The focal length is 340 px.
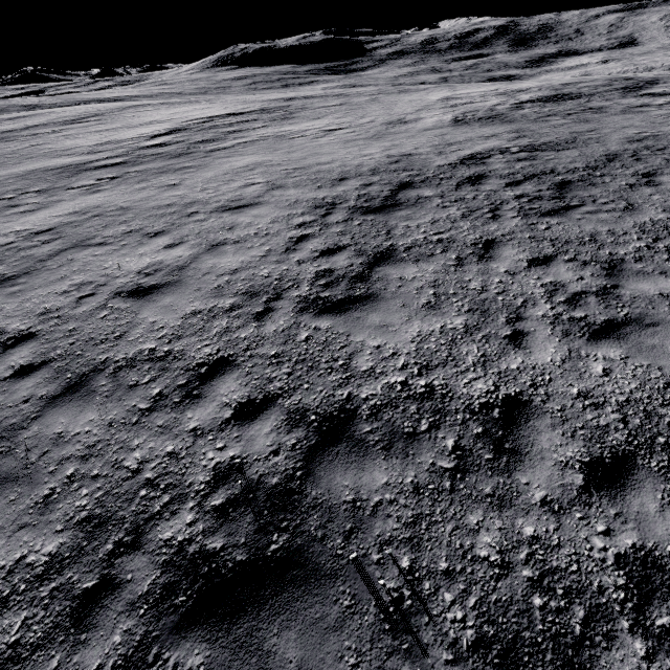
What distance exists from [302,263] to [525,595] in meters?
6.13

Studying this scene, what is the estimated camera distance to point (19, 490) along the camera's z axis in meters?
4.08

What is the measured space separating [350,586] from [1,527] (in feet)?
13.1

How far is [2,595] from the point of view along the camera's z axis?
332 cm

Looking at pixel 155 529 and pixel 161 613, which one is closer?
pixel 161 613

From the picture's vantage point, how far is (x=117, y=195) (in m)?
12.0

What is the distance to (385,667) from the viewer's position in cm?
272

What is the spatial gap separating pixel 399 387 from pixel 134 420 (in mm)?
3652

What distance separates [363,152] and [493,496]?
13.1 metres

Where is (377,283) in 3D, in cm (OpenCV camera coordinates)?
(80, -98, 631)

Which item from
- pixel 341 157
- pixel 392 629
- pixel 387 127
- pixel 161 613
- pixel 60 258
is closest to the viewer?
pixel 392 629

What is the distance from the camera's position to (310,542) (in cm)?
336

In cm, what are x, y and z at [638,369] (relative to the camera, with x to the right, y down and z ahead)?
(393, 44, 434)

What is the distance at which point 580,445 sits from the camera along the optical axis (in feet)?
12.2

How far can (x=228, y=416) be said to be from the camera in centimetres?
448

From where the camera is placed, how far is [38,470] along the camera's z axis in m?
4.24

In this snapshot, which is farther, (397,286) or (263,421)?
(397,286)

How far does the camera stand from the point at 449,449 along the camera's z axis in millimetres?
3852

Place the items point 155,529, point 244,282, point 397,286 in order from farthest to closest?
1. point 244,282
2. point 397,286
3. point 155,529

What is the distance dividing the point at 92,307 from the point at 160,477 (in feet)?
14.7

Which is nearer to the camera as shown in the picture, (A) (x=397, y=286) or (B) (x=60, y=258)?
(A) (x=397, y=286)

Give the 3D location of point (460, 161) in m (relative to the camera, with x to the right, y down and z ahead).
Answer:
(4.12, -5.71, 11.04)

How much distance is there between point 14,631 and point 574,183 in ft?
42.1
